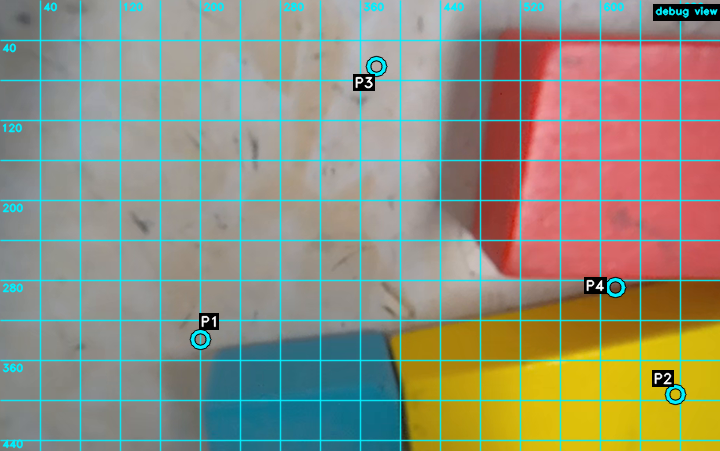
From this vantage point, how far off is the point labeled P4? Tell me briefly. Looks like 9.0 cm.
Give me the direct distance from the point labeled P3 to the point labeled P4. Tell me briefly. Close to 5.3 cm.
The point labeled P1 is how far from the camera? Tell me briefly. It's roughly 8.5 cm from the lens.
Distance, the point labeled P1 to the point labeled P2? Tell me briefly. Best guess: 7.4 cm.
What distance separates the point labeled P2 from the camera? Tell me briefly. About 8.3 cm.
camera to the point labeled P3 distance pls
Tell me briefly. Estimated at 7.2 cm.
